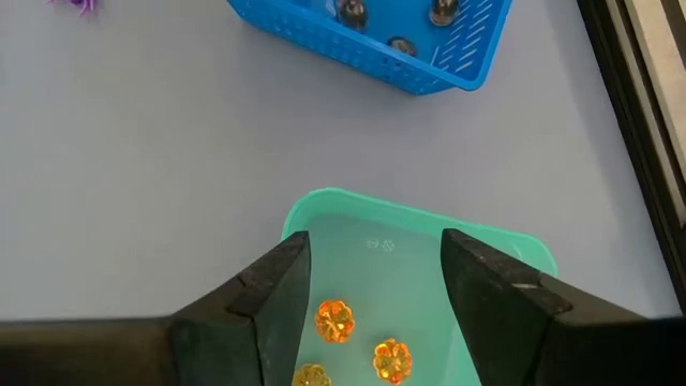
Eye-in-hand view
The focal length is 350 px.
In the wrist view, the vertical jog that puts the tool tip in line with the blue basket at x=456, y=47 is 6.4 centimeters up.
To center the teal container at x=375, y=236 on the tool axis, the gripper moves 1.0 centimeters right and 4.4 centimeters down.
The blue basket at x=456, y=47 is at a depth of 20.5 centimeters.
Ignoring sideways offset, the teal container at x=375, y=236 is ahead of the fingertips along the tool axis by 9.5 centimeters.
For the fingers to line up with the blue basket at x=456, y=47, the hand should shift 5.6 centimeters right.
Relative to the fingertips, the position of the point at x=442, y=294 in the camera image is lower.
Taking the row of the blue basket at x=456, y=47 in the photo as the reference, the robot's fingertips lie below it.
